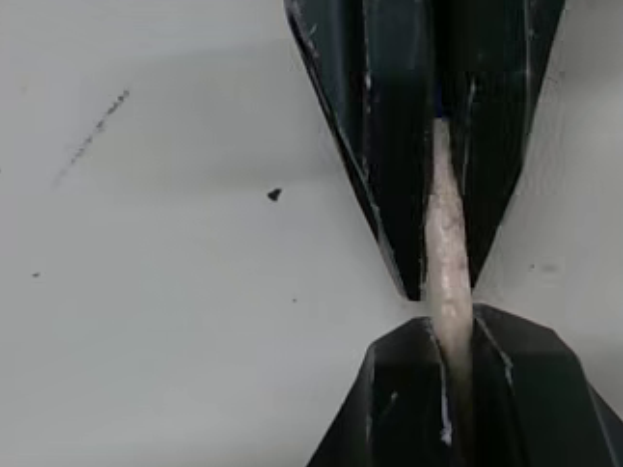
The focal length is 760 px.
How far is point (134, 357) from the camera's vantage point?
0.379ft

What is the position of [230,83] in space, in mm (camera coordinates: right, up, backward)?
(-13, 25, -131)

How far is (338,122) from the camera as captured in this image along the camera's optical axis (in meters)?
0.088

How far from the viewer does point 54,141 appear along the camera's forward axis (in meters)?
0.130

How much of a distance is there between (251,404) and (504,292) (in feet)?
0.136

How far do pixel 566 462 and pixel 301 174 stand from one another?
0.072 meters

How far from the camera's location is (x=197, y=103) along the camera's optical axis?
130 mm

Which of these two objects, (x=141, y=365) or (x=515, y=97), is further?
(x=141, y=365)

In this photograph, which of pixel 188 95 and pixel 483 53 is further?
pixel 188 95

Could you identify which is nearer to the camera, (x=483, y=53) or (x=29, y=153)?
(x=483, y=53)

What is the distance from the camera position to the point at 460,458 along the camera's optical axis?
6.4 cm

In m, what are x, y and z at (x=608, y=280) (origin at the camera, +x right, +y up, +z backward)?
(0.046, -0.007, -0.112)

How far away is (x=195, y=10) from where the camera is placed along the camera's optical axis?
0.136 metres

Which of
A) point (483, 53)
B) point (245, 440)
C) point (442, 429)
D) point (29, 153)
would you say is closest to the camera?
point (442, 429)

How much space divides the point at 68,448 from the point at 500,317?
0.215 feet

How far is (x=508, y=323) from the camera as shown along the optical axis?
88 millimetres

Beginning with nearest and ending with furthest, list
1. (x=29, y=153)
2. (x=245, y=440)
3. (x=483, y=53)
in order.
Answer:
(x=483, y=53)
(x=245, y=440)
(x=29, y=153)

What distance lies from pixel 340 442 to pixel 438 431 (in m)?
0.011

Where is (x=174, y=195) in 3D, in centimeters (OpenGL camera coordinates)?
(-2.2, 0.6, -12.4)

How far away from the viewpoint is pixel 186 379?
0.113 m

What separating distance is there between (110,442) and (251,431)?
2.1cm

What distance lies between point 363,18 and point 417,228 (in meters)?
0.025

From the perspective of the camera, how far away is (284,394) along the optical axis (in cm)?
11.1
